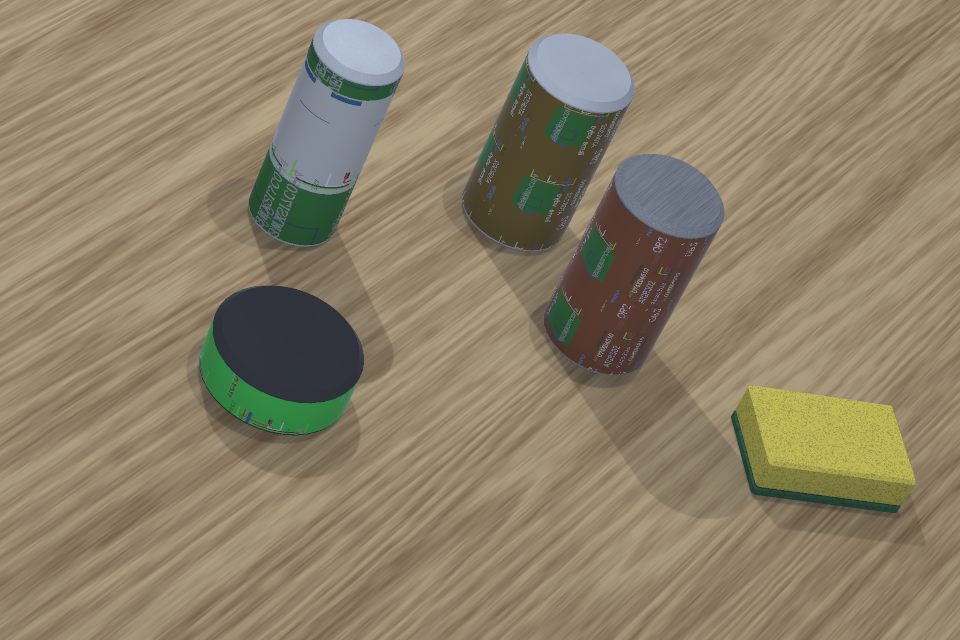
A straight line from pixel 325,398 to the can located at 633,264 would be 0.6 ft long.
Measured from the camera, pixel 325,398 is 4.9 ft away.
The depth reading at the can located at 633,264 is 5.2 ft.
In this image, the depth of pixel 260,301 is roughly 5.0 ft.
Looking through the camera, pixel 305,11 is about 5.8 ft away.
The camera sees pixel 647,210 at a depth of 5.1 ft.
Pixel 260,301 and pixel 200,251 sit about 0.3 ft from each other.
